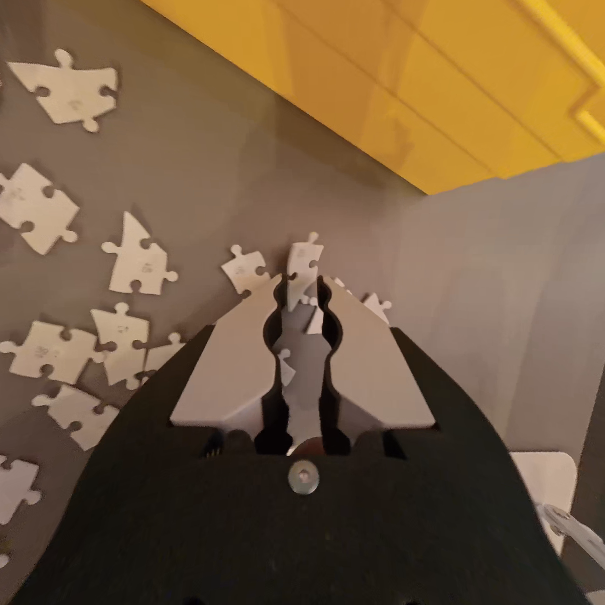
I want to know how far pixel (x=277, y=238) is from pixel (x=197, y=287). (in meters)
0.055 metres.
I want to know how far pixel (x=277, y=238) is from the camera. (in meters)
0.155 metres.
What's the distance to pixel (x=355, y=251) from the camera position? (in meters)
0.169 metres.
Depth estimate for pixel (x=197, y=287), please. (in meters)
0.145 metres.
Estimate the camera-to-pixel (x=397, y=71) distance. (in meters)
0.101 metres.
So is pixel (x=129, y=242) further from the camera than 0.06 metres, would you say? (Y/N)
Y.
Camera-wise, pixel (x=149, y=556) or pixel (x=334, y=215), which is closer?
Pixel (x=149, y=556).
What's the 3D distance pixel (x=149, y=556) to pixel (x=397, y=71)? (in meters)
0.158 metres.
